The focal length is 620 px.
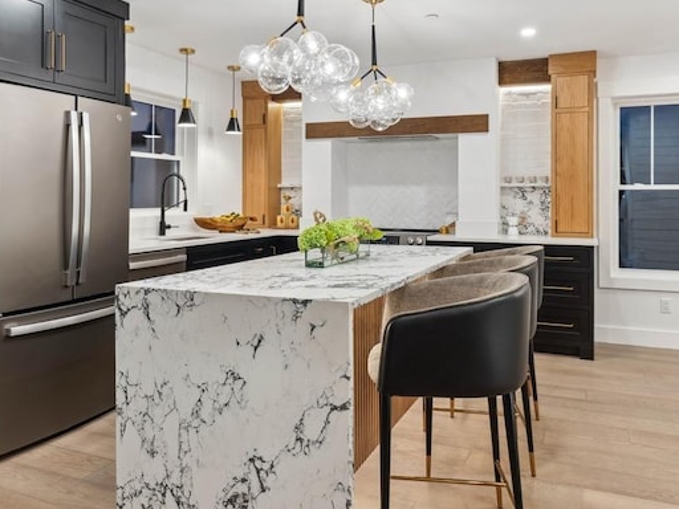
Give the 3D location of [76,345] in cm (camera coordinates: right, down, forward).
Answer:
(-138, 48, 327)

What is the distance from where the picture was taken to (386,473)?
1.98 meters

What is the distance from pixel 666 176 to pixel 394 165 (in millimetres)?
2404

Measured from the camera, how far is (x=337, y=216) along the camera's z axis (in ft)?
19.7

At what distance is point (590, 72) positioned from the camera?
16.4 feet

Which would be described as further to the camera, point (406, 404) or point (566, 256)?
point (566, 256)

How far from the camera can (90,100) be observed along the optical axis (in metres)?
3.32

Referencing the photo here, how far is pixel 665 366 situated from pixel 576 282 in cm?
86

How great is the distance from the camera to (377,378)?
79.1 inches

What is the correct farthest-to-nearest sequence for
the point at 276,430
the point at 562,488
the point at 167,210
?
the point at 167,210
the point at 562,488
the point at 276,430

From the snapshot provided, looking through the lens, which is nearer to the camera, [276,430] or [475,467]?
[276,430]

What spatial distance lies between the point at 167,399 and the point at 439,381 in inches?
38.2

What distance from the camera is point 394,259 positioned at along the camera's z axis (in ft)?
10.3

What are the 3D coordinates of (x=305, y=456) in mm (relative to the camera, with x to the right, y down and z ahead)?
(-108, 647, 1985)

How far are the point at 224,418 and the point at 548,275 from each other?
11.3ft

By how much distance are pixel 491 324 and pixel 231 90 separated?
191 inches

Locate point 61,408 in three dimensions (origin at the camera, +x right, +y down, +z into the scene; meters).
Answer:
(-1.43, 0.80, 3.21)

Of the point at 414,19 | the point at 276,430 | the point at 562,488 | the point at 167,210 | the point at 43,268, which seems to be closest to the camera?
the point at 276,430

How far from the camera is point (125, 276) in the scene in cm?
358

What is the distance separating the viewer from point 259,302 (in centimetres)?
202

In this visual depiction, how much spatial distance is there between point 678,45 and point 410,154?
2.38m

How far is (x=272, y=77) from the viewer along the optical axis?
2.82 meters

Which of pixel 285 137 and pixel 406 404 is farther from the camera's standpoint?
pixel 285 137
